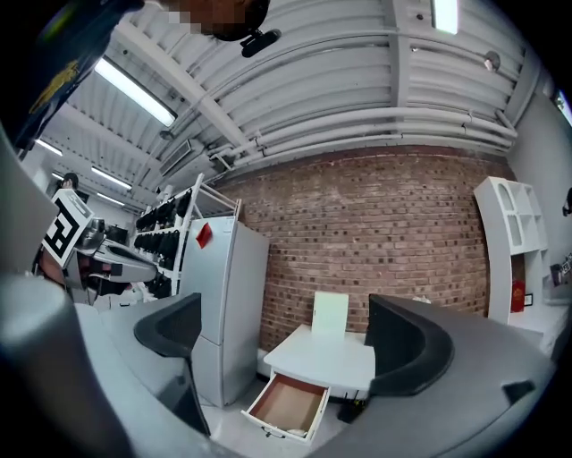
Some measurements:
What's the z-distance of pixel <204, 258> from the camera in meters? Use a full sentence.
Relative to the camera, pixel <204, 258> sits at a depth of 0.819 m.

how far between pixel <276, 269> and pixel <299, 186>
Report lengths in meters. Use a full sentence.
The real-world distance between pixel <276, 269> and pixel <299, 186> is approximately 0.879 m.

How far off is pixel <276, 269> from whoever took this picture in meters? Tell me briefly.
The distance from the camera to pixel <276, 269> is 1.250 m.

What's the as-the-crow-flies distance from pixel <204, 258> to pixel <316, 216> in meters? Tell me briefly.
The Euclidean distance from pixel <204, 258> to pixel <316, 216> measures 0.988 m.

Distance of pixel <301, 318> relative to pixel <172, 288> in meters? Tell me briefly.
As the crow flies, pixel <172, 288> to pixel <301, 318> is 1.102 m.

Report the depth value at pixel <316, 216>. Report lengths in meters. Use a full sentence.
From the look of it, pixel <316, 216> is 1.233 m from the camera.

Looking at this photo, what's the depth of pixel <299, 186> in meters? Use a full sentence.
From the look of it, pixel <299, 186> is 1.388 m from the camera.

